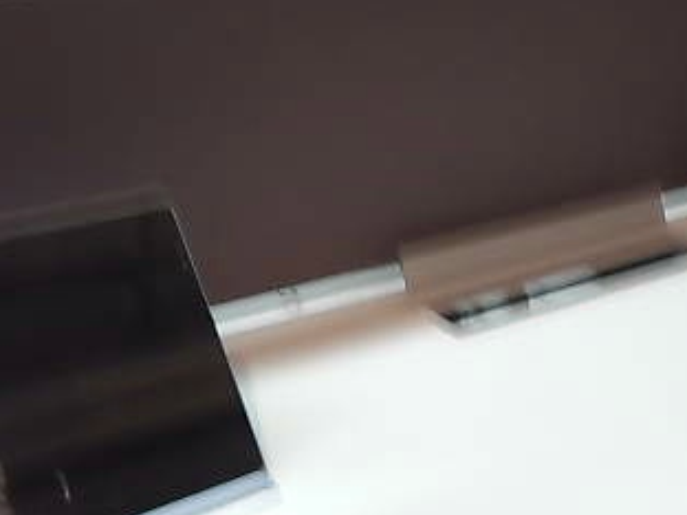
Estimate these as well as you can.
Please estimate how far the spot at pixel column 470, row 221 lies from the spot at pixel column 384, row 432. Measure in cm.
Around 36.4 cm
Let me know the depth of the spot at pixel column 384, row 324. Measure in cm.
Around 100.2 cm
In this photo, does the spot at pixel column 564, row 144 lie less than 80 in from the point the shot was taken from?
Yes
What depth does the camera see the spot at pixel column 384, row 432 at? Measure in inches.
Around 31.6 in
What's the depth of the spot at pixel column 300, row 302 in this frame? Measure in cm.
Around 105.4 cm
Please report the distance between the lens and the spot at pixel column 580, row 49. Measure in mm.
Around 1088 mm
